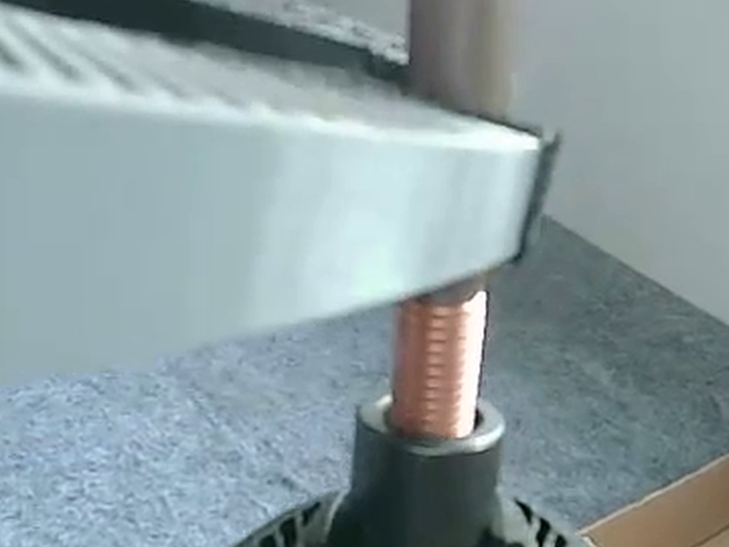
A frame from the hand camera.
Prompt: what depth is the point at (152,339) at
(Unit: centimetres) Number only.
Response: 6.6

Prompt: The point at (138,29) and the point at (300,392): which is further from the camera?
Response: point at (300,392)

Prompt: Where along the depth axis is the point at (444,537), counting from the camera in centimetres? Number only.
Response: 10.3

